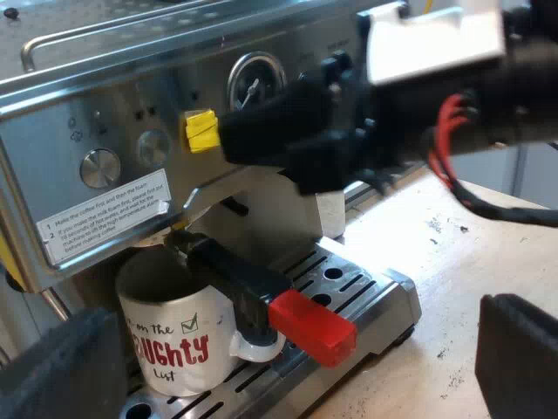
Calculate the distance from the surface at x=273, y=134 to the espresso machine at pixel x=105, y=96. I need it in cm. Answer in a sentence. They're about 8.0 cm apart.
Checking: how far is the espresso machine at pixel x=105, y=96 from my camera right now? I need it in cm. Answer in a sentence. The depth is 24.7 cm.
Tell me how far into the scene the metal holder at pixel x=231, y=278 sits, measured from the camera. I need it in cm. Tell me briefly. Somewhere near 30.4 cm.
Which object, the pale wooden worktop at pixel x=436, y=253 or the white mug at pixel x=174, y=336, has more distance to the camera? Answer in a sentence. I think the pale wooden worktop.
Looking at this photo, what's the depth of the drip tray at pixel x=384, y=288? I need it in cm. Tell me briefly. Depth: 49.4 cm.
